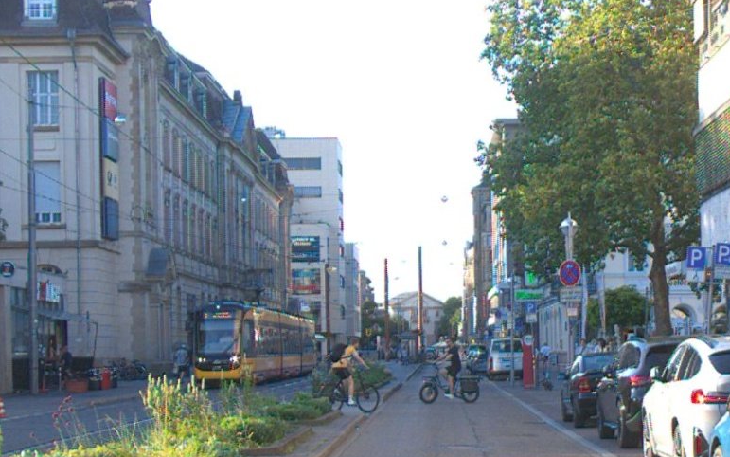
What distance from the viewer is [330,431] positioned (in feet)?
88.8

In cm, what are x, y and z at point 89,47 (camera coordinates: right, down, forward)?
(-1408, -876, 8085)

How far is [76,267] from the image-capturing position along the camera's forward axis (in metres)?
80.1

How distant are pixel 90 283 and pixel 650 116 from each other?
1423 inches

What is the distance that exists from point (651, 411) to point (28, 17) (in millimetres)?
66977

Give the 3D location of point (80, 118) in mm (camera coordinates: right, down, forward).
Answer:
(-14580, -5315, 80724)

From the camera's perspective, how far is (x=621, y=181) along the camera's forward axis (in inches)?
2033

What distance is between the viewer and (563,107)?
5555 centimetres

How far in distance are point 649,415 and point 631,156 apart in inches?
1341

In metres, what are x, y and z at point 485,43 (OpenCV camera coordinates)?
(4.81, -7.01, 61.31)

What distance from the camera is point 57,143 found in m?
80.8

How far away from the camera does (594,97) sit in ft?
177

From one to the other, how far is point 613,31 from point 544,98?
3766 millimetres

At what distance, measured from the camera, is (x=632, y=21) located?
52.3m

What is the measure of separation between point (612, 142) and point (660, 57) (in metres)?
3.32

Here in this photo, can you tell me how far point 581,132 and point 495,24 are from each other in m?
7.19

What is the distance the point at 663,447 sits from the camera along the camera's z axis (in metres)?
18.2

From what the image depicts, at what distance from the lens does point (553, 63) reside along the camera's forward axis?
58.0m
